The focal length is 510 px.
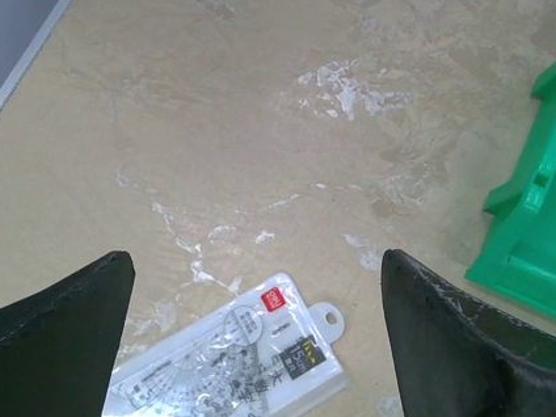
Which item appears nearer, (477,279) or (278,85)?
(477,279)

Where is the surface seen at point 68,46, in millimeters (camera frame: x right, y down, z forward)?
(-158, -122, 378)

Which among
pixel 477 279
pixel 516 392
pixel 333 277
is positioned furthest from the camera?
pixel 333 277

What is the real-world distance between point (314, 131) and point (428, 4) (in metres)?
0.13

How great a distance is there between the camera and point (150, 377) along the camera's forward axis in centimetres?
33.1

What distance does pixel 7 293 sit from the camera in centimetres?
35.0

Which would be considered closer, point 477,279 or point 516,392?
point 516,392

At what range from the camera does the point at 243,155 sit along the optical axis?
0.36m

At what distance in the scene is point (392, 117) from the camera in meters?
0.35

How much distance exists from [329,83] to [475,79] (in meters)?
0.10

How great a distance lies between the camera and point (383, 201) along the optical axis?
345 mm

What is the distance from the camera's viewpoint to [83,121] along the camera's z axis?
1.205ft

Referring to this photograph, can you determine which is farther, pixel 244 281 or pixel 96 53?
pixel 96 53

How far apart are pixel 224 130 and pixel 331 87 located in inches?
3.22

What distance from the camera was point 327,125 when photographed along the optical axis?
356 mm

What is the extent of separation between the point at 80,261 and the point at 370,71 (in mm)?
242

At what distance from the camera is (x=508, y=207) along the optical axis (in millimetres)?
299

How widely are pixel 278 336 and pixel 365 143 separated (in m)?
0.14

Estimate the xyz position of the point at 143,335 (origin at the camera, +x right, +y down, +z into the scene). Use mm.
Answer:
(-88, 82, 339)

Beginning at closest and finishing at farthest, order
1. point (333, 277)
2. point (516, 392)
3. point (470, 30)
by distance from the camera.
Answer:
point (516, 392), point (333, 277), point (470, 30)

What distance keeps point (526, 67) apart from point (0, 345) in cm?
37.2

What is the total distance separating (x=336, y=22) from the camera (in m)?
0.37

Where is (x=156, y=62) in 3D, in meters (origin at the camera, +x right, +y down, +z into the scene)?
(-0.090, -0.108, 0.372)
